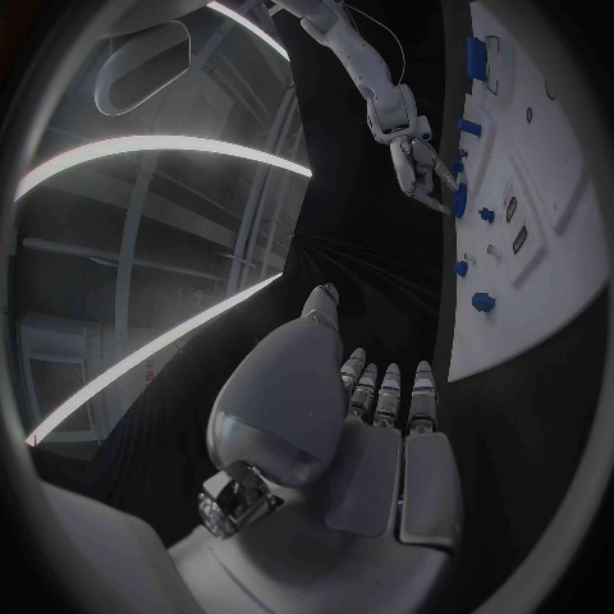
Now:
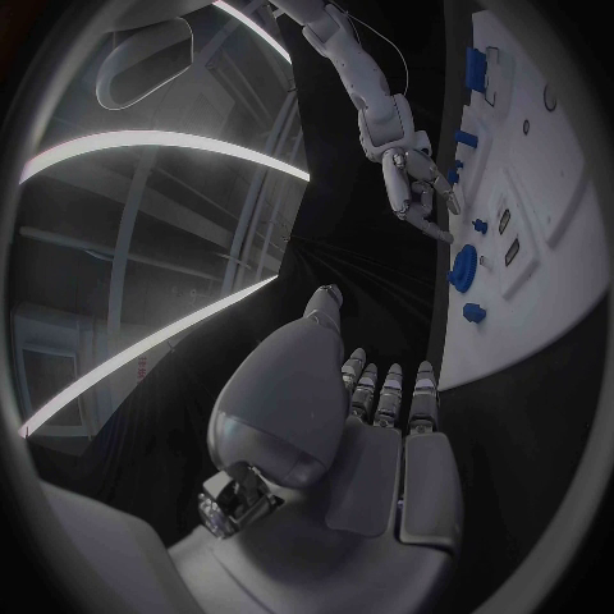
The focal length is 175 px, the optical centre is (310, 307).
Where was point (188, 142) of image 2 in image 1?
[189, 145]
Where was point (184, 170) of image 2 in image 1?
[186, 173]
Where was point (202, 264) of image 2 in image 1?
[207, 265]
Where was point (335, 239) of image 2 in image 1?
[339, 235]
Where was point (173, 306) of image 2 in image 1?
[179, 308]
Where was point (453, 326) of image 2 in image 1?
[461, 317]
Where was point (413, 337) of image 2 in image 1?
[420, 330]
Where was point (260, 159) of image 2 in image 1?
[261, 157]
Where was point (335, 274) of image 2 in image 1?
[341, 269]
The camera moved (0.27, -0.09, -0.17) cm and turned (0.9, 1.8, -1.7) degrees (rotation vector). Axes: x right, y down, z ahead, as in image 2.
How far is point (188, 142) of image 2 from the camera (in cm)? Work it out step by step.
Same point in image 1: (189, 145)
Lens distortion: too large to triangulate
Depth by eye ≈ 89.8 cm
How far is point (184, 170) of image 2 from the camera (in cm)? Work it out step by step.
Same point in image 1: (186, 173)
Lens distortion: too large to triangulate
Depth by eye ≈ 154.1 cm
